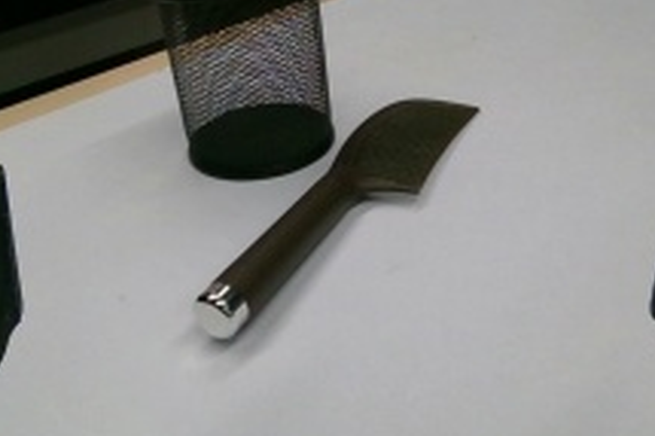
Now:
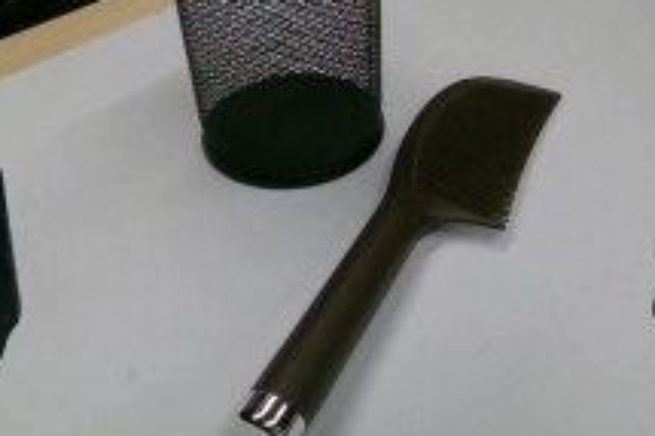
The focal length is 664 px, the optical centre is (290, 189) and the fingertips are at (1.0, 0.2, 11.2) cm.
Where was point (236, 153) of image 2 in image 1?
[214, 157]
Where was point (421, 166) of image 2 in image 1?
[358, 154]
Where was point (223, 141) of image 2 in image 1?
[205, 149]
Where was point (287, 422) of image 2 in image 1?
[234, 302]
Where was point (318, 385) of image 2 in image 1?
[261, 286]
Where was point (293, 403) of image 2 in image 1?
[240, 292]
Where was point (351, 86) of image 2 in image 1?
[308, 109]
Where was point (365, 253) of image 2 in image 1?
[305, 204]
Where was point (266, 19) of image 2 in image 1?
[239, 66]
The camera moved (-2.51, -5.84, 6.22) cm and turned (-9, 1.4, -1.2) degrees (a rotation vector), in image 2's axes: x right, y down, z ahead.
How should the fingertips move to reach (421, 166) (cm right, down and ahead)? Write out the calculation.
In image 1: (358, 154)
Lens distortion: small
Corrected for the turn = (358, 154) rotated by (9, -1.4, 1.2) degrees = (345, 49)
Shift in y = 49 - 166 = -117 px
Pixels from centre = 49 - 189 = -140 px
Depth = (focal length * move down - pixels from centre * move ahead) / shift = (664 * (-5.84) - (-140) * 6.22) / (-117) = (-3877.76 - (-870.8)) / (-117) = -3006.96 / (-117) = 25.7 cm
Right of the camera = (x - centre x) * depth / focal length = (421 - 290) * 25.7 / 664 = 5.1 cm
Down from the camera = (y - centre y) * depth / focal length = (166 - 189) * 25.7 / 664 = -0.9 cm
Offset = (right, down, depth) - fingertips = (5.1, -0.9, 25.7) - (1.0, 0.2, 11.2) = (4.1, -1.1, 14.5) cm
Would closing now pinch that exact spot? no
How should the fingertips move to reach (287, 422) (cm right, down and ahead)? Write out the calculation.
In image 1: (234, 302)
Lens distortion: small
Corrected for the turn = (234, 302) rotated by (9, -1.4, 1.2) degrees = (217, 195)
Shift in y = 195 - 422 = -227 px
Pixels from centre = 195 - 189 = 6 px
Depth = (focal length * move down - pixels from centre * move ahead) / shift = (664 * (-5.84) - 6 * 6.22) / (-227) = (-3877.76 - 37.32) / (-227) = -3915.08 / (-227) = 17.2 cm
Right of the camera = (x - centre x) * depth / focal length = (287 - 290) * 17.2 / 664 = -0.1 cm
Down from the camera = (y - centre y) * depth / focal length = (422 - 189) * 17.2 / 664 = 6.0 cm
Offset = (right, down, depth) - fingertips = (-0.1, 6.0, 17.2) - (1.0, 0.2, 11.2) = (-1.1, 5.8, 6.0) cm
Would closing now pinch that exact spot? no
